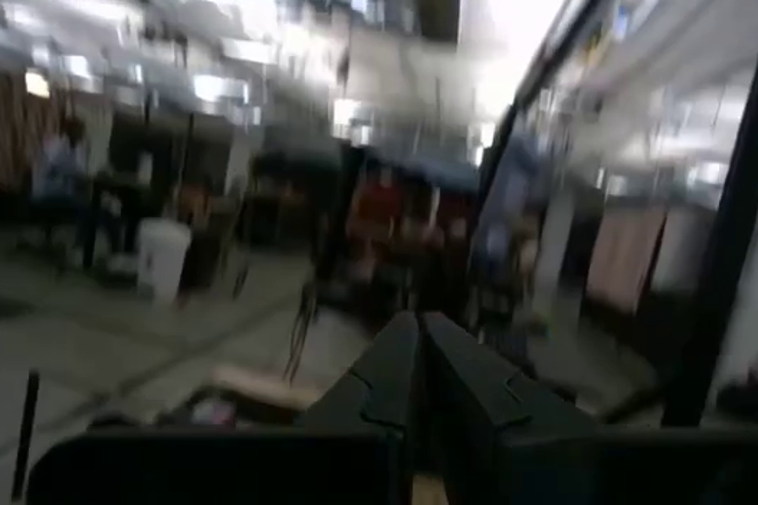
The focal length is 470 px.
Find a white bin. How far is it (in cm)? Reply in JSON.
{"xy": [164, 240], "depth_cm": 410.0}
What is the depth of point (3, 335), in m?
2.78
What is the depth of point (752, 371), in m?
3.59
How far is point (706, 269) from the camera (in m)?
0.63
